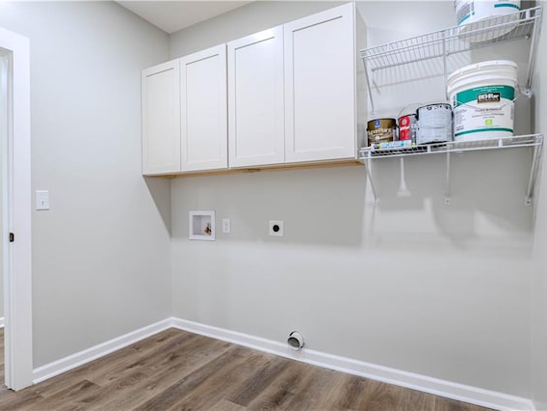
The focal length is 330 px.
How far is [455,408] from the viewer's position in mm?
1761

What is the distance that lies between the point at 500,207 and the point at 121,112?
2.63 m

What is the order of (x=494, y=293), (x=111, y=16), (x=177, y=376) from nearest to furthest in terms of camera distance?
(x=494, y=293) → (x=177, y=376) → (x=111, y=16)

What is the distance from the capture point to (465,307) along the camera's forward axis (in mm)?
1831

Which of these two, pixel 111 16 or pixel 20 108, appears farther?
pixel 111 16

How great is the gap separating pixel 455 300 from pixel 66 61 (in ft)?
9.41

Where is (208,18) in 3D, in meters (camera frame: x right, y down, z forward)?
(-0.54, -1.55, 2.70)

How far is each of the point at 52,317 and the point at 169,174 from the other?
1269 mm

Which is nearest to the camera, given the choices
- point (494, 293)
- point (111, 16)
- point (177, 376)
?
point (494, 293)

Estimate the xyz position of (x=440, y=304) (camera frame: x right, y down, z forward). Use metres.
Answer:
(0.95, 0.56, 1.89)

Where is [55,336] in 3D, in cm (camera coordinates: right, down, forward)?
(-142, 85, 209)

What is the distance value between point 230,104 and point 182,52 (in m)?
1.02

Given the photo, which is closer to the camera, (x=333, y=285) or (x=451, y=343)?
(x=451, y=343)

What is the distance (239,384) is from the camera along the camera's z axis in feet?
6.56

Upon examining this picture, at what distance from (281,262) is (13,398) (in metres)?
1.78

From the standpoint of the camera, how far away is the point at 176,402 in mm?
1811

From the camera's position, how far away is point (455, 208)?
6.07 feet

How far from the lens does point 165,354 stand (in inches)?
93.7

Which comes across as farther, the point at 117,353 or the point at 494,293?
the point at 117,353

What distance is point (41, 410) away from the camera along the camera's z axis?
5.64 feet

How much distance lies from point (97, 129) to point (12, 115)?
55 cm

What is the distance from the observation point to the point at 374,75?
6.81 feet

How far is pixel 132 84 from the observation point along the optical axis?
8.60 feet
